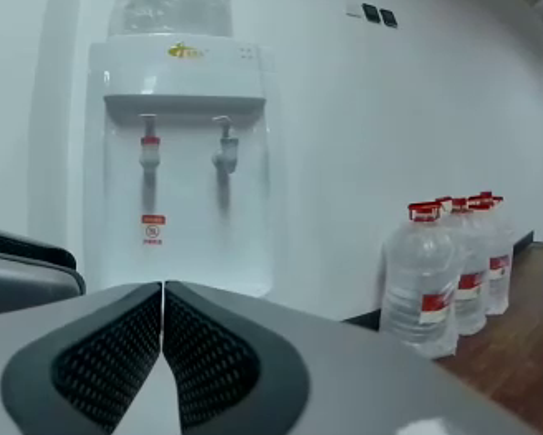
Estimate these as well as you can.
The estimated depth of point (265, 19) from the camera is 77.3 cm.
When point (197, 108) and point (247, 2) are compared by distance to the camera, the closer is point (197, 108).
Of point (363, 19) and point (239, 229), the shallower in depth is point (239, 229).
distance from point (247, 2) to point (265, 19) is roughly 9.7 cm
